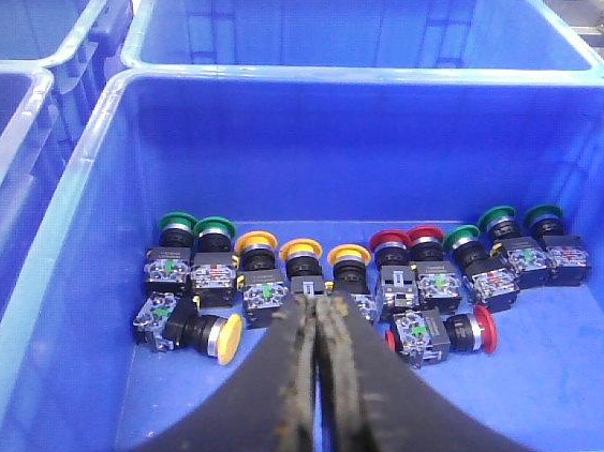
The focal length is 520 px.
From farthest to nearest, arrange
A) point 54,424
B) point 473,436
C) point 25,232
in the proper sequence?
1. point 25,232
2. point 54,424
3. point 473,436

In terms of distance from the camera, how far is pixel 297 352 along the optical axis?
0.090m

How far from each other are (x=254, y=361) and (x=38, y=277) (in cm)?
21.2

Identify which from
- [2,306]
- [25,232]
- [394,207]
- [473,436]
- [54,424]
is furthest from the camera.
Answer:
[394,207]

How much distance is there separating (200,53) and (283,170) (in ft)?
1.103

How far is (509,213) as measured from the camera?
507 millimetres

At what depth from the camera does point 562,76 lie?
17.48 inches

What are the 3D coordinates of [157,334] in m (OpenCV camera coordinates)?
(-0.108, 0.081, 0.400)

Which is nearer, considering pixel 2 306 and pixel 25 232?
pixel 2 306

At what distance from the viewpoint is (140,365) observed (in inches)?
15.76

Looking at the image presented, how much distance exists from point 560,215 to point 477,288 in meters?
0.137

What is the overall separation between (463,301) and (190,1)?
19.98 inches

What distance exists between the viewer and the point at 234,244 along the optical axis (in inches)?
19.33

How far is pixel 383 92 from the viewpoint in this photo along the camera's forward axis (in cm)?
42.7

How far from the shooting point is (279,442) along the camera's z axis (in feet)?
0.198

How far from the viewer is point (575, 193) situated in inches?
19.45

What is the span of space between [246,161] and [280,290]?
0.399 feet

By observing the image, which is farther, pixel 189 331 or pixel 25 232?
pixel 189 331

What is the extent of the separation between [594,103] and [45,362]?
0.451 metres

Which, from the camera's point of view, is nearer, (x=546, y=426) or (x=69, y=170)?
(x=69, y=170)

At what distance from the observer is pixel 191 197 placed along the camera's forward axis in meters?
0.491

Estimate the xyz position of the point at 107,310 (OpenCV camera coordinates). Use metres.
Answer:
(-0.126, 0.055, 0.349)

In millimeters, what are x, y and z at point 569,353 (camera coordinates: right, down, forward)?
(217, 104, 430)
